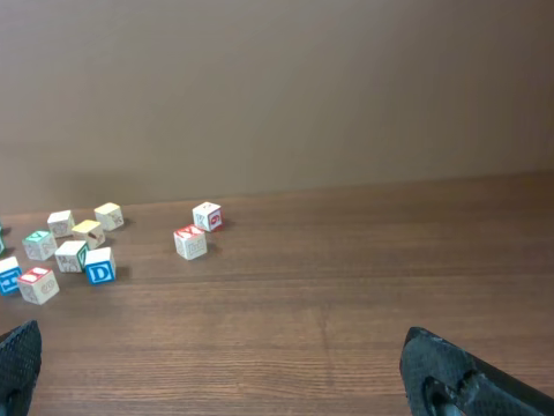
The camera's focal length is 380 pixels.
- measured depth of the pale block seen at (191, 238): 464mm
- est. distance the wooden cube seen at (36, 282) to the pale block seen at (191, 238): 181mm
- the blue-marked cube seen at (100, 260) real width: 33mm
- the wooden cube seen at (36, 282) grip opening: 42mm
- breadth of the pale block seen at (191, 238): 38mm
